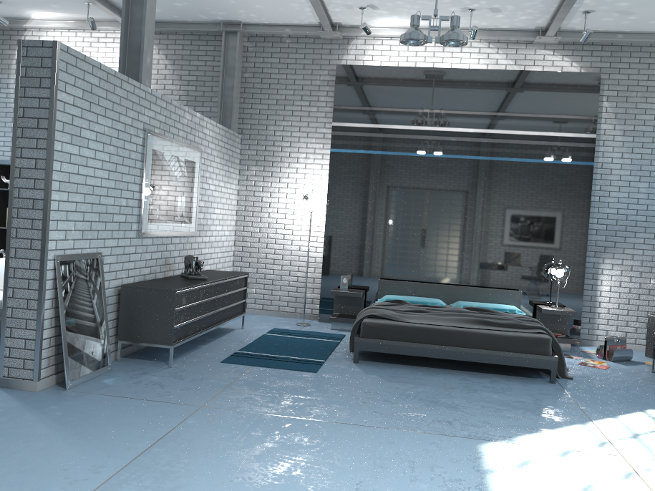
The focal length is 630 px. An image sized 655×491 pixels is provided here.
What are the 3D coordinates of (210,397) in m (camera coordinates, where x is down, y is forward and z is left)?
(1.13, 4.71, 0.86)

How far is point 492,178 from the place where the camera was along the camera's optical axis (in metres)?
8.26

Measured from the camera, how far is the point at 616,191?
8.16m

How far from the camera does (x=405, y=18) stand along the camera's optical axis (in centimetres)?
798

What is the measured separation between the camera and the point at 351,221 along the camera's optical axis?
855 cm

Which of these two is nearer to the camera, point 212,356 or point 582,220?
point 212,356

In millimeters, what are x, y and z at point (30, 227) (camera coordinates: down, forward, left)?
(-126, 4539, 2122)

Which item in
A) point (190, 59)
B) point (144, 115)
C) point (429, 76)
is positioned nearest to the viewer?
point (144, 115)

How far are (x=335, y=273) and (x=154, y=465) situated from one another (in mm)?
5381

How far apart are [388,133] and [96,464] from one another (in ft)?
20.0

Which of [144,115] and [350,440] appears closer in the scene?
[350,440]

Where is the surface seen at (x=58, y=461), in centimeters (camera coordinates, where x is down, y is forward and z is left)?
(113, 335, 141)

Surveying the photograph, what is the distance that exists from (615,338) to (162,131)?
5576mm

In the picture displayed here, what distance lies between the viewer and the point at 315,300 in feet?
28.9

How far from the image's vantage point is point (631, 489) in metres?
3.50

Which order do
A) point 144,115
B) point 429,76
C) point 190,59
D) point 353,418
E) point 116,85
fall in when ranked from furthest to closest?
point 190,59, point 429,76, point 144,115, point 116,85, point 353,418

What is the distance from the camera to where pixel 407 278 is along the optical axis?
8452 mm

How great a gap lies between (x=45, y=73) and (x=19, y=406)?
2.30 metres

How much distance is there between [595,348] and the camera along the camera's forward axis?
8067 mm

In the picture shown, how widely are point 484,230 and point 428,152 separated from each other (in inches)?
49.3

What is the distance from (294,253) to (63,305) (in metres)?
4.43

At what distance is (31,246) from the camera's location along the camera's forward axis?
4539 mm

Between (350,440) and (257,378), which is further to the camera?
(257,378)
